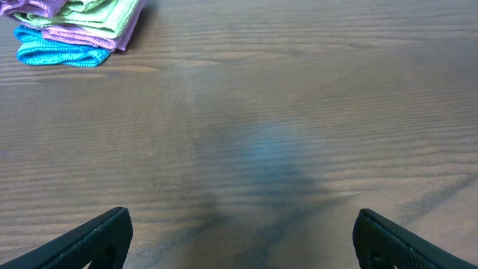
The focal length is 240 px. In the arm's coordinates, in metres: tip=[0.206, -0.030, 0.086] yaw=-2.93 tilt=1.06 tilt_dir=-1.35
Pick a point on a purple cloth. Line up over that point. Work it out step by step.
Purple cloth: pixel (69, 33)
Where the gripper would land: (239, 258)
Gap right in the image ≈ -0.191 m
Gap up in the image ≈ 0.215 m
Image right, in the arm's axes = (cos(yaw), sin(yaw)) = (cos(-2.93), sin(-2.93)) = (-0.978, -0.210)
Image up, in the arm's axes = (-sin(yaw), cos(yaw)) = (0.210, -0.978)
Move = gap right * image right + gap up * image up = -0.191 * (-0.978, -0.210) + 0.215 * (0.210, -0.978) = (0.232, -0.170) m
Goal = tip + move = (0.206, -0.030) + (0.232, -0.170) = (0.438, -0.200) m
Distance to move = sqrt(0.232^2 + (-0.170)^2) = 0.288 m
Lined up already (within 0.02 m)? 0.288 >= 0.02, so no
